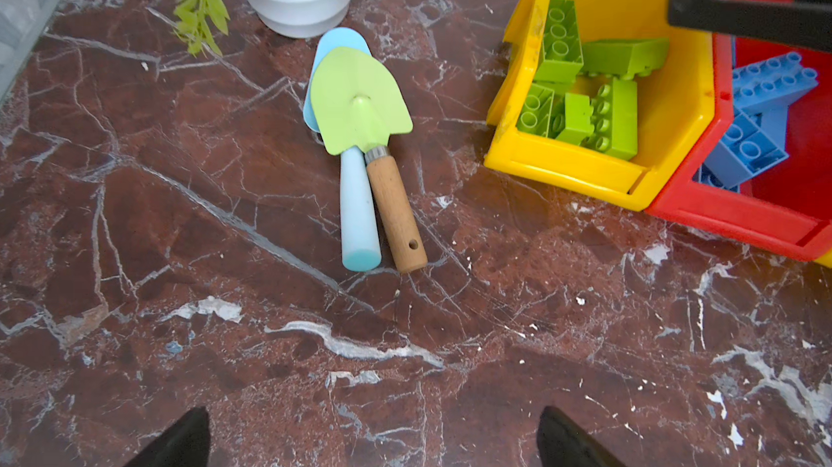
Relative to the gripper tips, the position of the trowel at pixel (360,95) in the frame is higher.
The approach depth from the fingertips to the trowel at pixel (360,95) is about 21.9 centimeters.
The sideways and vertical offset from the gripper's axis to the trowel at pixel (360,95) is 0.6 centimeters left and 6.6 centimeters up.
